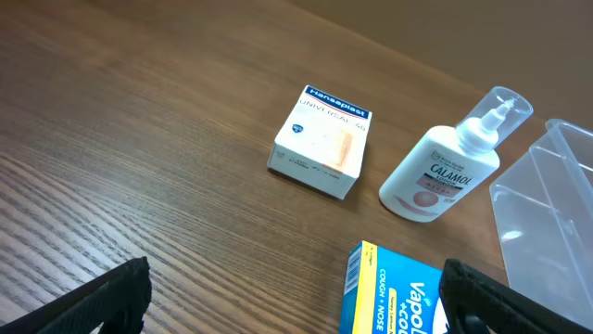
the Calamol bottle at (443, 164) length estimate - 14.3 cm
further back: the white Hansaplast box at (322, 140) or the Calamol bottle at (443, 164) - The white Hansaplast box
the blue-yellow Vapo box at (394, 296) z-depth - 20.7 cm
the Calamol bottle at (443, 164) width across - 6.0 cm
